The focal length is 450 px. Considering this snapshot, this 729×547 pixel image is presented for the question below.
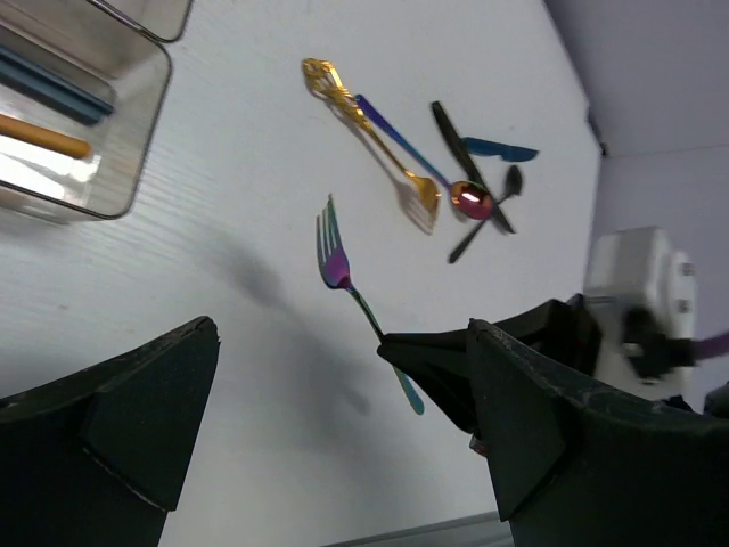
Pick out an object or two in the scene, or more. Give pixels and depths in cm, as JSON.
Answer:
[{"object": "reddish spoon", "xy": [469, 202], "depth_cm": 46.6}, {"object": "gold fork", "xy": [426, 190], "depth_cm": 40.0}, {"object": "orange stick", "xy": [46, 137], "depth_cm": 20.3}]

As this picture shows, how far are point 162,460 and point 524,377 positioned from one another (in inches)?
3.45

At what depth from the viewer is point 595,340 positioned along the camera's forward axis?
0.222 metres

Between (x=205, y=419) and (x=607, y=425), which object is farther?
(x=205, y=419)

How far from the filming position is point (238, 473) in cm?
29.4

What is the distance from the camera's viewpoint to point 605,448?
0.212 feet

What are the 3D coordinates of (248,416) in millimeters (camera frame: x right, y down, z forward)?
(-72, 93, 298)

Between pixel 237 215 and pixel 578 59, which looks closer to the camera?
pixel 237 215

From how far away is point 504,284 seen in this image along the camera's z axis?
1.889 ft

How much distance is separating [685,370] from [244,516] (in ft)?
0.888

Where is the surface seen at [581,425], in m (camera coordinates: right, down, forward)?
(0.037, 0.024, 0.072)

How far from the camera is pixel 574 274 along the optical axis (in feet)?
2.581

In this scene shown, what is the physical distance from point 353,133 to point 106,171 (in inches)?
7.54

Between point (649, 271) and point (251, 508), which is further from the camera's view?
point (251, 508)

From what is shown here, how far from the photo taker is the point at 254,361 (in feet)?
0.980

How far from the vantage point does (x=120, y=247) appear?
0.233 m

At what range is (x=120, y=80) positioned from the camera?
0.227m

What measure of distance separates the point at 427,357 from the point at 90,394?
21.3 centimetres
